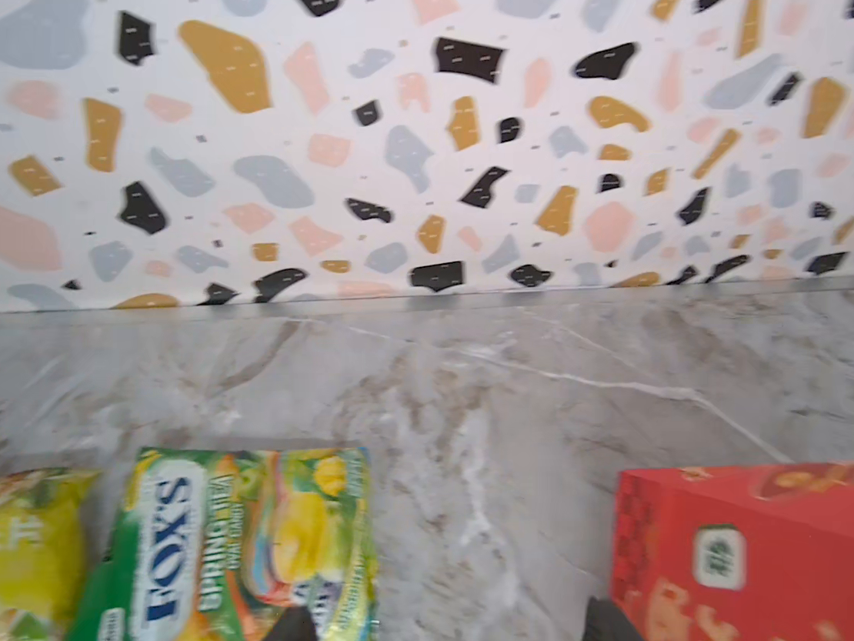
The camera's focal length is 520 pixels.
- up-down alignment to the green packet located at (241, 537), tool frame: Down 14.0 centimeters
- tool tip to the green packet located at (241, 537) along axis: 15.1 centimeters
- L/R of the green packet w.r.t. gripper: Left
